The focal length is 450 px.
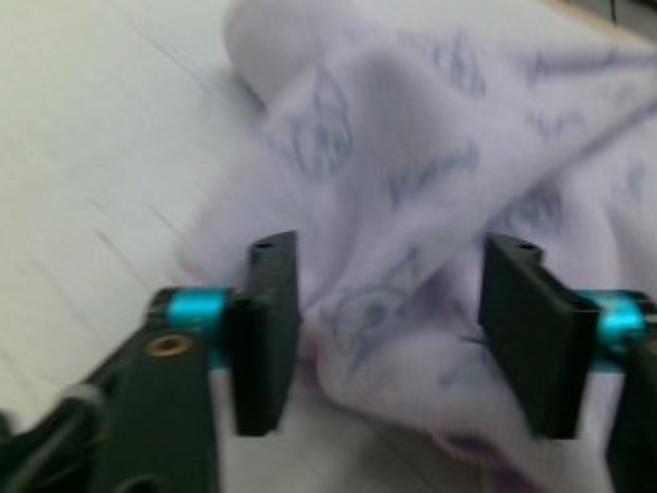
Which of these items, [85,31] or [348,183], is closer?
[348,183]

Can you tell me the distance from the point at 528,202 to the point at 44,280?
15.7cm

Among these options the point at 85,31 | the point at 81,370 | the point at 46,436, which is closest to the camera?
the point at 46,436

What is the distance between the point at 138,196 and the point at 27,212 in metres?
0.035

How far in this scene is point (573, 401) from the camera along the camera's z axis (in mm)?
70

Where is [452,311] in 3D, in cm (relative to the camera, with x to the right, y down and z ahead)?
(3.2, 1.6, 11.2)

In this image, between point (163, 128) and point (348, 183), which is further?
point (163, 128)

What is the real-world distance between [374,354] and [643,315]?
54mm

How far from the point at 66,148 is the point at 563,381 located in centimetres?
18.3

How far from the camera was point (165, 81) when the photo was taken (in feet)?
0.699

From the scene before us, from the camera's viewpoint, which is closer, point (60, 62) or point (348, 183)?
point (348, 183)

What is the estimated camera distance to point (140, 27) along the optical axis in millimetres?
240

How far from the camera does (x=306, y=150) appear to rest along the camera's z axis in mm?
136

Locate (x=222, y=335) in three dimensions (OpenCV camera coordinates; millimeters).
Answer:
(-18, 15, 76)

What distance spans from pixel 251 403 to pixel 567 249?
113 mm

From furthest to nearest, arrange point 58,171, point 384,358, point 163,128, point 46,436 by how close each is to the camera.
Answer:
point 163,128
point 58,171
point 384,358
point 46,436

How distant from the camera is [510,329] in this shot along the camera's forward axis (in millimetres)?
88

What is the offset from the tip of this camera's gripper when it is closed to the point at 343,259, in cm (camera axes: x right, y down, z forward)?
(-1.0, -0.4, 1.3)

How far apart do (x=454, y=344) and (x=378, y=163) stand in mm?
64

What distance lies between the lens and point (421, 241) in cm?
11.7

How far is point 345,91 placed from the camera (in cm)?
15.1

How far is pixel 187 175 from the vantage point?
0.176 m

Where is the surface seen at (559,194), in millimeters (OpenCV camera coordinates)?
(82, -18, 153)

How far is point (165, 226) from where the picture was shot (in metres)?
0.159

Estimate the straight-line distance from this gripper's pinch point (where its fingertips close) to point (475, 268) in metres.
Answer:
0.028

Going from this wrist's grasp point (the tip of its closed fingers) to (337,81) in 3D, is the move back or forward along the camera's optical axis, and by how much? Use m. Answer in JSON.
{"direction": "forward", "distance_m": 0.039}

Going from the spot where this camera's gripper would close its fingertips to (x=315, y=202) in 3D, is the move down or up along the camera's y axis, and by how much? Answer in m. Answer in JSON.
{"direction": "up", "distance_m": 0.020}
